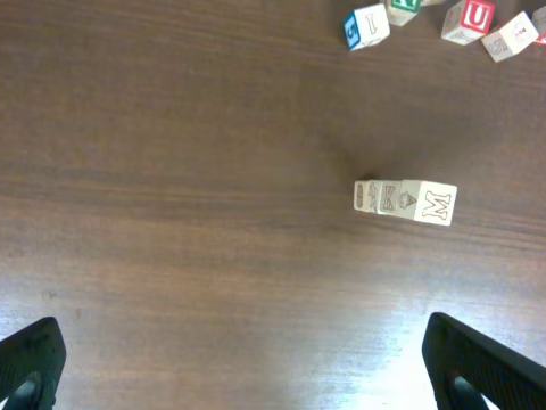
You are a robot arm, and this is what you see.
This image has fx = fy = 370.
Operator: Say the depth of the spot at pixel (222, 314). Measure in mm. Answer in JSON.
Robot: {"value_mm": 385}
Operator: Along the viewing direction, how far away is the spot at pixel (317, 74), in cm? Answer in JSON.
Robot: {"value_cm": 38.4}
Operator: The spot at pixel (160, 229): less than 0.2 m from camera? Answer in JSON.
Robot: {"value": false}
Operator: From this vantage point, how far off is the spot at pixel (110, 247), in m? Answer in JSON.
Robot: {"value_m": 0.360}
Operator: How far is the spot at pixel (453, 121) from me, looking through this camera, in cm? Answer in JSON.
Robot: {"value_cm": 41.2}
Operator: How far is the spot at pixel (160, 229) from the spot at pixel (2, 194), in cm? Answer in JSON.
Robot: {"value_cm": 15.6}
